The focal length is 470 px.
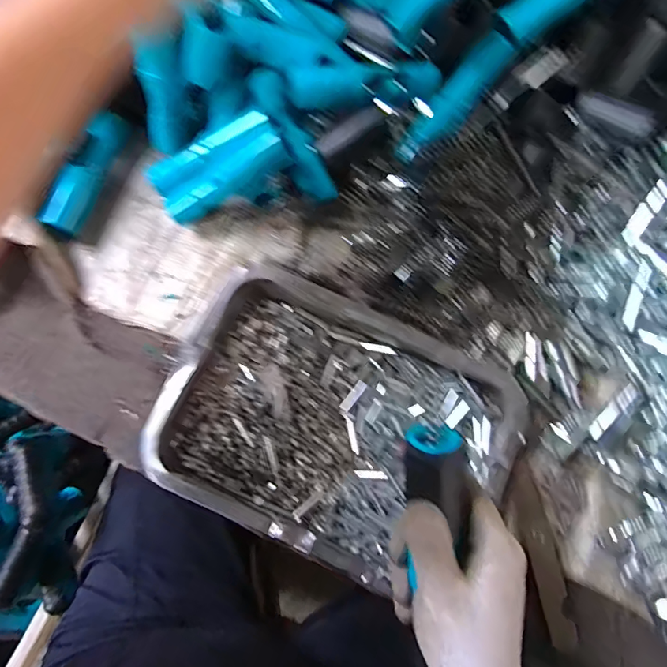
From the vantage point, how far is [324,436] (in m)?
0.369

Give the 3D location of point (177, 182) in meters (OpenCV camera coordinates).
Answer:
(-0.136, -0.131, 0.408)

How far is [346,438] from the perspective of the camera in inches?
14.42

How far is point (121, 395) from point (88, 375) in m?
0.034

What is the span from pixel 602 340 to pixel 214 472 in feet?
1.089

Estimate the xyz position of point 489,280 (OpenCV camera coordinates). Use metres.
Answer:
(0.130, -0.044, 0.393)

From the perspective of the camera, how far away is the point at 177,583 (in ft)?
1.670

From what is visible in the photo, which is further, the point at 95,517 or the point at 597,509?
the point at 95,517

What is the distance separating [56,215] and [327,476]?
0.323m

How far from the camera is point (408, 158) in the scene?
40.0 centimetres

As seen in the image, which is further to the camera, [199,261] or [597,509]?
[199,261]

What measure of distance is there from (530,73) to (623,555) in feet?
1.306

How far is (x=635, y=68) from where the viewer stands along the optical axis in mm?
387

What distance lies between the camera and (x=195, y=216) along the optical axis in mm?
423

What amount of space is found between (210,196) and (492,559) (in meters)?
0.344

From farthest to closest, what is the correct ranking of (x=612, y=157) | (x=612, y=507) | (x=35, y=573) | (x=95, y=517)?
(x=95, y=517) > (x=35, y=573) > (x=612, y=157) > (x=612, y=507)

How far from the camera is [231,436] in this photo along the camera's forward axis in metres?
0.368

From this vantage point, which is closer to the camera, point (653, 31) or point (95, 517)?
point (653, 31)

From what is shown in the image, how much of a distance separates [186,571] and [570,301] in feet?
1.559

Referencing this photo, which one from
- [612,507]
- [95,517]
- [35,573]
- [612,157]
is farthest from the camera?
[95,517]

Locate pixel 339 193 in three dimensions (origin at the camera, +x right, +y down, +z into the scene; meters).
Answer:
(0.005, -0.124, 0.416)

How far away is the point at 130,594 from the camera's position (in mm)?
510

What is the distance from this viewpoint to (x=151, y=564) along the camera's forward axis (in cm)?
52.2
